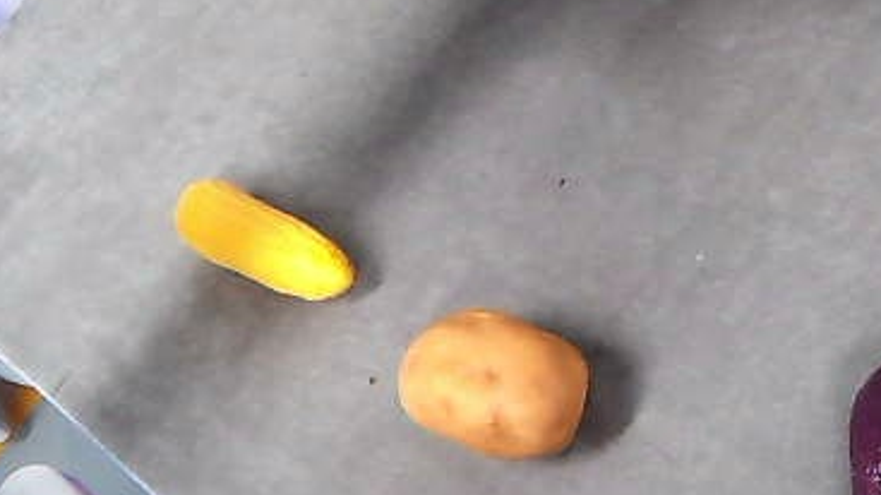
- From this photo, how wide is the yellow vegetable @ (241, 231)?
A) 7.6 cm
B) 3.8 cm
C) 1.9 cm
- B
